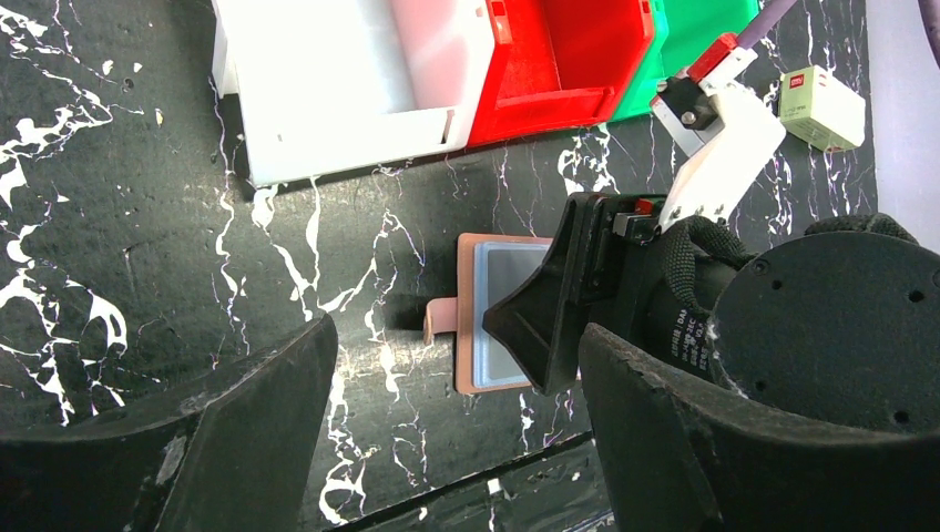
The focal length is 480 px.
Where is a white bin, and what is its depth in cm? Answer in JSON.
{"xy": [354, 74], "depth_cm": 27.7}
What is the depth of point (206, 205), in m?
0.24
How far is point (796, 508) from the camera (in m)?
0.06
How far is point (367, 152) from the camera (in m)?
0.25
